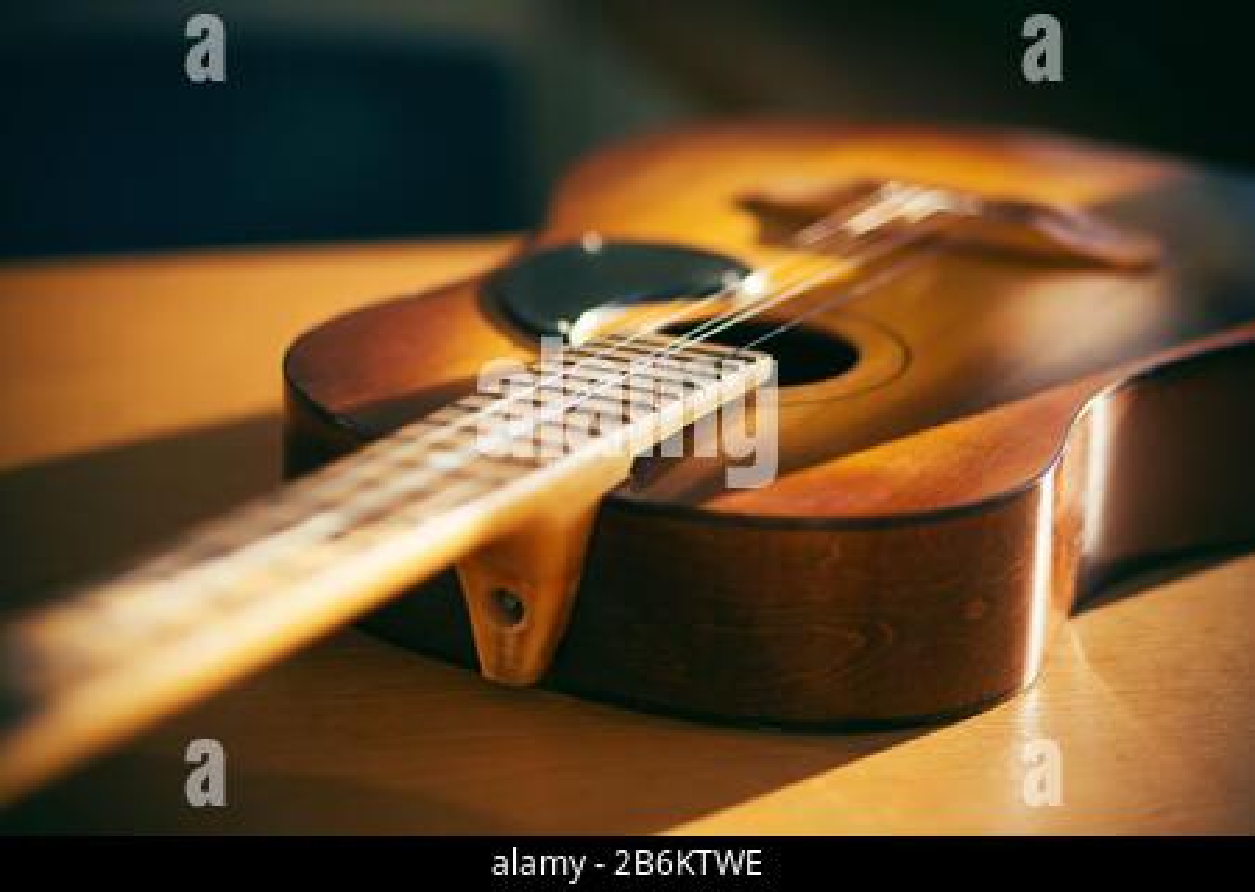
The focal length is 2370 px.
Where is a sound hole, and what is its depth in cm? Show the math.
Pixel: (790, 349)
Opposite edges: (667, 330), (857, 360)
Size in the image = sqrt((857 - 667)**2 + (360 - 330)**2) = 192 px
Physical size ~ 6.9 cm
Depth = focal length * physical size / size in the image = 2370 * 6.9 / 192 = 85.2 cm
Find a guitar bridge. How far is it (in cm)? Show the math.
Pixel: (941, 221)
Opposite edges: (740, 204), (1158, 243)
Size in the image = sqrt((1158 - 740)**2 + (243 - 204)**2) = 420 px
Physical size ~ 17.2 cm
Depth = focal length * physical size / size in the image = 2370 * 17.2 / 420 = 97.1 cm
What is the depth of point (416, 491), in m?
0.646
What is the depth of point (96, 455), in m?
0.879
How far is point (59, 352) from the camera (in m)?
0.996
